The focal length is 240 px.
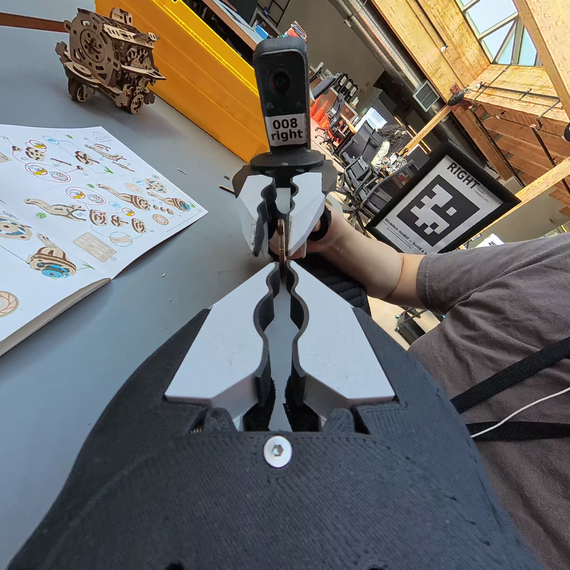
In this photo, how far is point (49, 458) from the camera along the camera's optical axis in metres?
0.111

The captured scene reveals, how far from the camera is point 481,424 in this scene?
236 millimetres

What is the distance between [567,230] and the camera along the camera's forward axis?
4796 mm

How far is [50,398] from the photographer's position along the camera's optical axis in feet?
0.401

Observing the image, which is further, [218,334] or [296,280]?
[296,280]

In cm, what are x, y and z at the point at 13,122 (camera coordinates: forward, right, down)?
(20.1, -22.8, -13.7)

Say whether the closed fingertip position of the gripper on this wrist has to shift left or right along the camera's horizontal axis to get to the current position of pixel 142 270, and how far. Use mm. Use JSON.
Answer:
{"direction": "left", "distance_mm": 116}

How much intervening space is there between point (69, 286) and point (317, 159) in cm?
21.3

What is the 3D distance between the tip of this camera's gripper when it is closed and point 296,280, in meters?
0.040

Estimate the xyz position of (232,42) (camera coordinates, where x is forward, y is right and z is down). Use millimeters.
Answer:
(1285, -281, -1301)

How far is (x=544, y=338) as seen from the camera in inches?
9.67

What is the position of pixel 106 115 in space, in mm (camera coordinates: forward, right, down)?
(282, -211, -200)

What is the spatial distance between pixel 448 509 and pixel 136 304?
19.5 centimetres

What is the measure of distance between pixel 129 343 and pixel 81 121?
9.99 inches

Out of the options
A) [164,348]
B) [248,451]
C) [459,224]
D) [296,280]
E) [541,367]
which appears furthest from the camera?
[459,224]

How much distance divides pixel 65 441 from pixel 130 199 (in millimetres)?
193

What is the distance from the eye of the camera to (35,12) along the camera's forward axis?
1.029 ft

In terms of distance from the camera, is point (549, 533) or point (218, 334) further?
point (549, 533)

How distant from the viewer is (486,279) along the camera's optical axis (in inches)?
13.47

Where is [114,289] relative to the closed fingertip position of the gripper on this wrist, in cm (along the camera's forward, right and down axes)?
(2.1, -12.4, 1.7)

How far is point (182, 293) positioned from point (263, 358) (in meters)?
0.155

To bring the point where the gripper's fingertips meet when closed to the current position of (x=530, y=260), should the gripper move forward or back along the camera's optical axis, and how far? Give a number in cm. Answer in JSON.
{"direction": "forward", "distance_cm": 15.4}

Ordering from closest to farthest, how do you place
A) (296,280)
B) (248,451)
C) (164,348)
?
(248,451), (164,348), (296,280)

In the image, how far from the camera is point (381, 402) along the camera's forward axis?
6.4cm

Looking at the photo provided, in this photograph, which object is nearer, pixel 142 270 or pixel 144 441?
pixel 144 441

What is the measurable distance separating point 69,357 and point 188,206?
0.194 m

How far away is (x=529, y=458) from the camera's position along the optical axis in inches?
8.01
